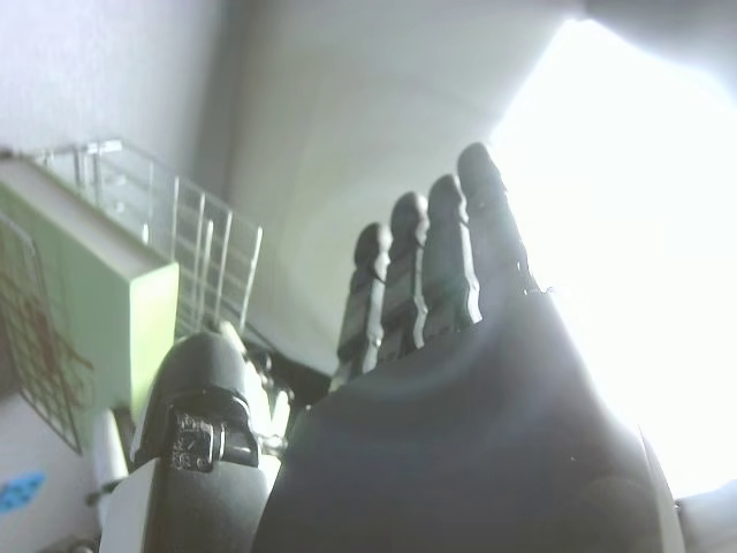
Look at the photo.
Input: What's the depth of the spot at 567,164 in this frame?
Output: 0.382 m
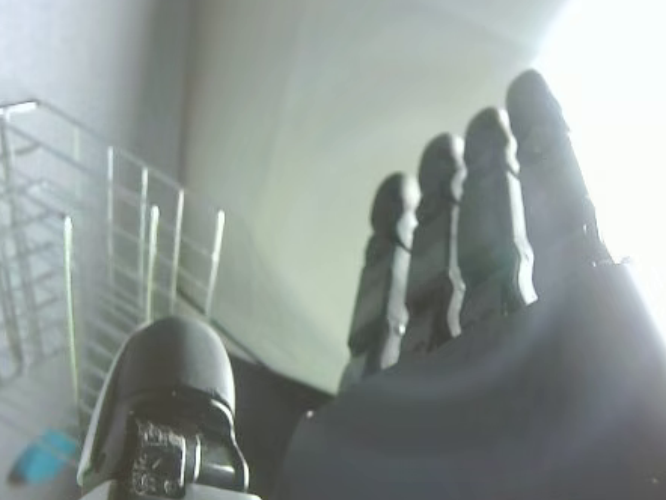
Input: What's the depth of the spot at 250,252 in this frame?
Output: 0.544 m
